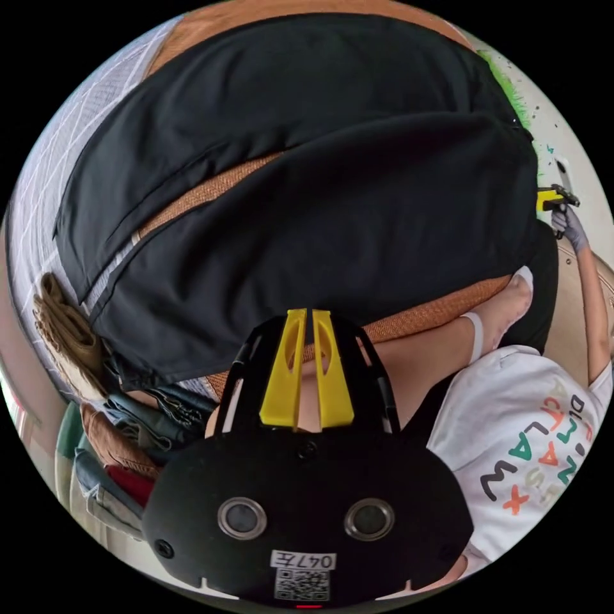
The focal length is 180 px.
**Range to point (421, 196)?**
Roughly 0.226 meters from the viewpoint.

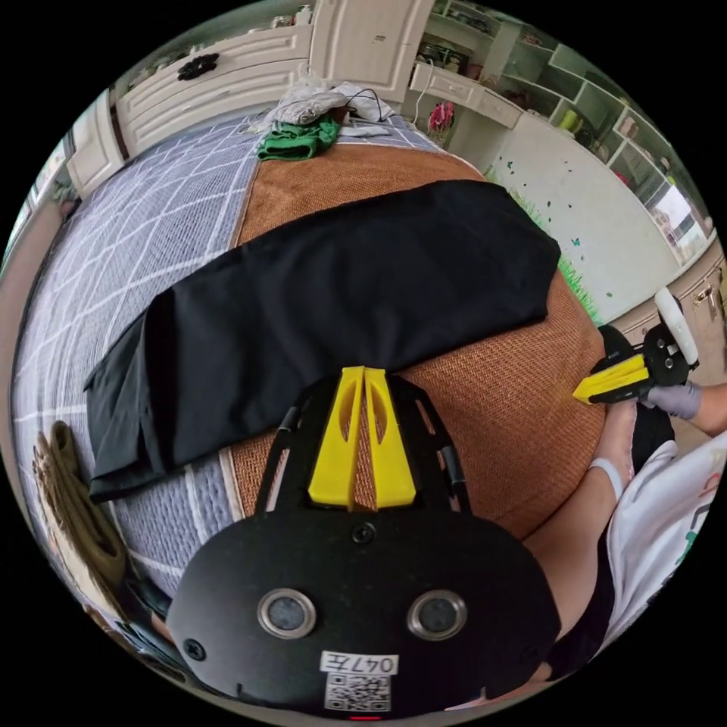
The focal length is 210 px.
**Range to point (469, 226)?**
Roughly 0.349 meters from the viewpoint.

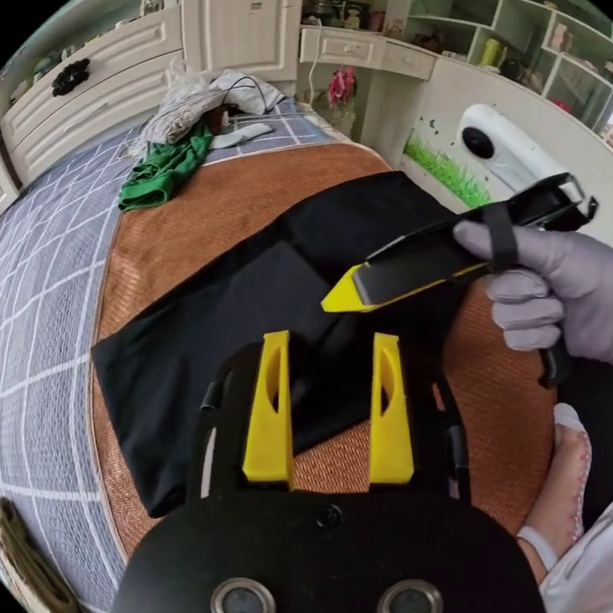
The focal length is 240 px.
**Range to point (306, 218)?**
Roughly 0.434 meters from the viewpoint.

